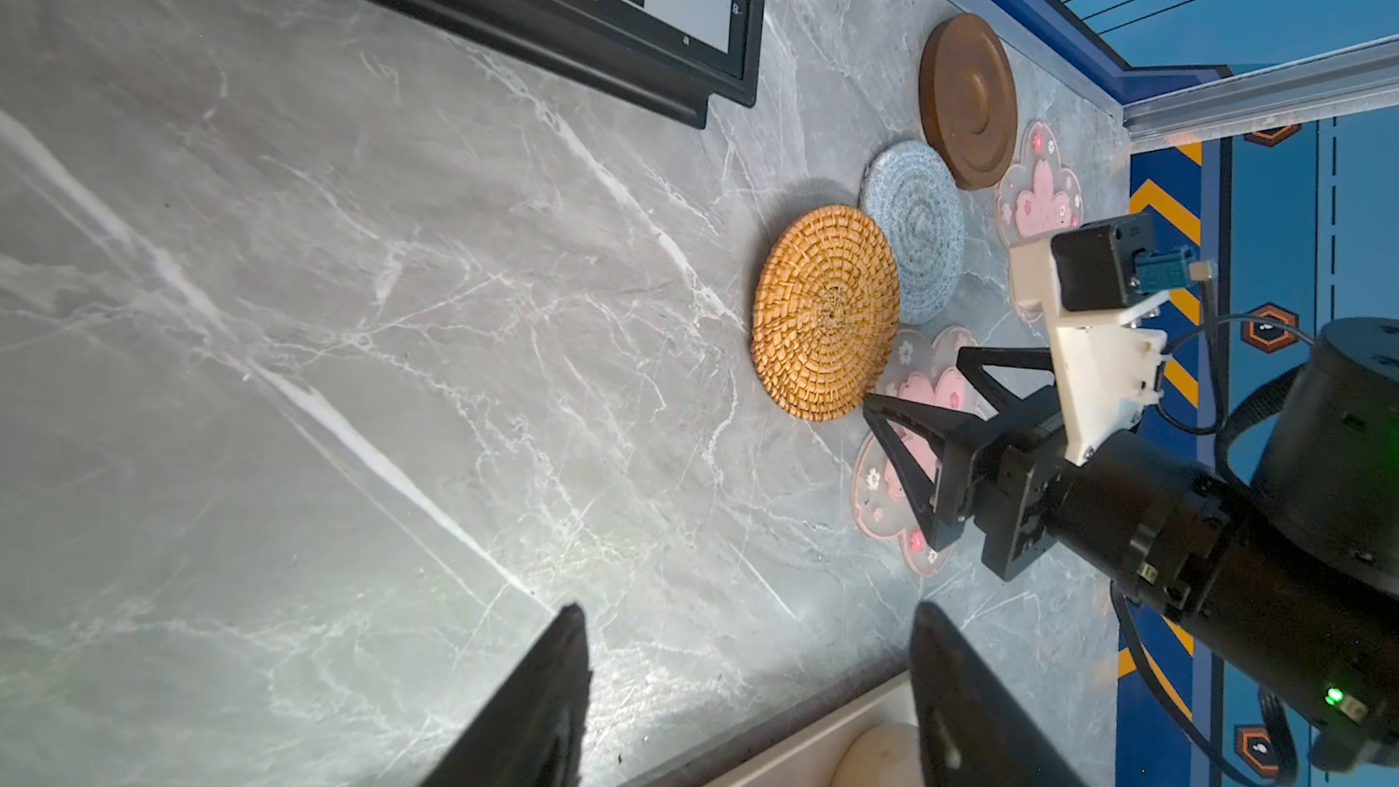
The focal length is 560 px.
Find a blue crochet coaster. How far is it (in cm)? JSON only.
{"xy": [906, 195], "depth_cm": 34.0}
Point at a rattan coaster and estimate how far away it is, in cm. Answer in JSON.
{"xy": [829, 278], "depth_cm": 29.2}
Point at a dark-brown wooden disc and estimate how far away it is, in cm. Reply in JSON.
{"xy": [966, 77], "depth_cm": 38.0}
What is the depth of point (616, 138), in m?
0.227
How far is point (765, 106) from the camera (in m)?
0.277
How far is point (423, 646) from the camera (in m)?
0.186
